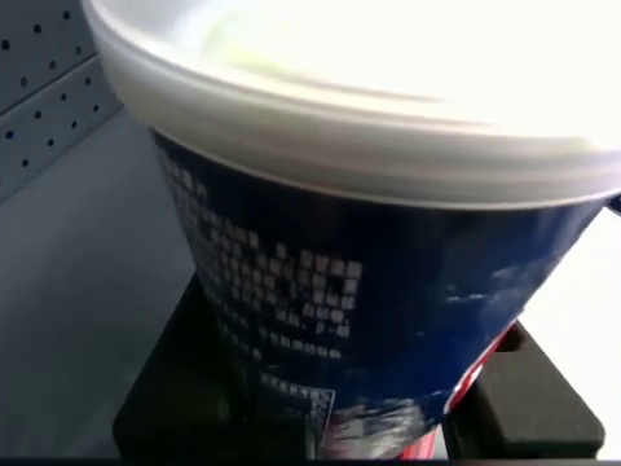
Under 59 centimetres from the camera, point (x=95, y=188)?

Yes.

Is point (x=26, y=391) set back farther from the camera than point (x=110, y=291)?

No.

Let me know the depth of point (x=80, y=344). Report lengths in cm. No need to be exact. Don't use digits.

Twenty-three centimetres.

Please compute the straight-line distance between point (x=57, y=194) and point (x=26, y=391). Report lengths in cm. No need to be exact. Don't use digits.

Fourteen centimetres.

